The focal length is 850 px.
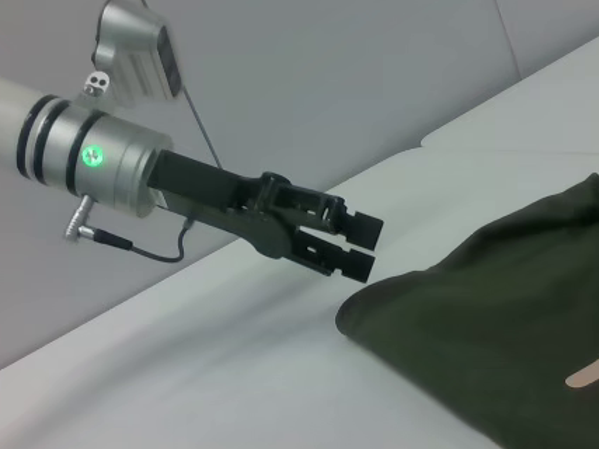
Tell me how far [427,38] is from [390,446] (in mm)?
631

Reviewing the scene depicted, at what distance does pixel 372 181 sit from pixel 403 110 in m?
0.124

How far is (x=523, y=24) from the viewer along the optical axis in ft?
3.318

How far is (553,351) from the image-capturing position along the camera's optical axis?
440 mm

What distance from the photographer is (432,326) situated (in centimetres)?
51.7

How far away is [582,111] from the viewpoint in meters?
0.802

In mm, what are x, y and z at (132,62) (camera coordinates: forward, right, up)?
(586, -115, 112)

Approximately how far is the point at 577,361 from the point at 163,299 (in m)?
0.470

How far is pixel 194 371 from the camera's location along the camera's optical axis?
62.6 centimetres

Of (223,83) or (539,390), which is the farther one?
(223,83)

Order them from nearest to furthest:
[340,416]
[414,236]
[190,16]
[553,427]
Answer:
[553,427] → [340,416] → [414,236] → [190,16]

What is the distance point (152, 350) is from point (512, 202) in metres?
0.314

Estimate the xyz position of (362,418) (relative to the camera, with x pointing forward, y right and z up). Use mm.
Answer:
(463, 34, -105)

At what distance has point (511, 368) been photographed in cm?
44.1

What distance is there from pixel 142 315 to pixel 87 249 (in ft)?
0.323

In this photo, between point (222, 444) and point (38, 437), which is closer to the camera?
point (222, 444)

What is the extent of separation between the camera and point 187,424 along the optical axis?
0.552m

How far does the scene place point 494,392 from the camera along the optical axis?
42.7cm

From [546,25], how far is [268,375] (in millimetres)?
654

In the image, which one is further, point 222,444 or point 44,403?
point 44,403

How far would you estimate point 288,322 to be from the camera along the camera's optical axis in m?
0.634

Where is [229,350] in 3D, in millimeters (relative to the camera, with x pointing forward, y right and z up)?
(634, -52, -94)

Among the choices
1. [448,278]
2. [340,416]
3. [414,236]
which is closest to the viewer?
[340,416]
